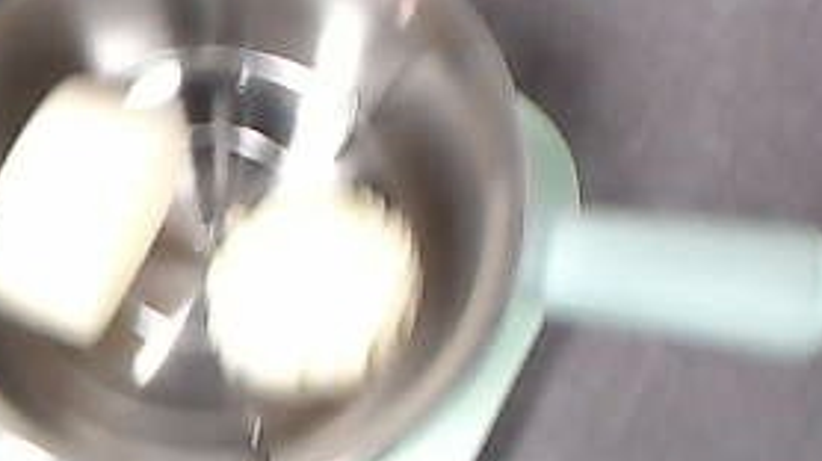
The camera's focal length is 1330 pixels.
(1) If the robot turned its wrist camera as little as possible so that the pot seen at (190, 184) just slipped out of view, would it turn left or right?
Solution: right
(2) If the pot seen at (190, 184) were knocked straight sideways toward the farther of the photo's left and right edges, which edge would it head for, right or left?
Solution: right
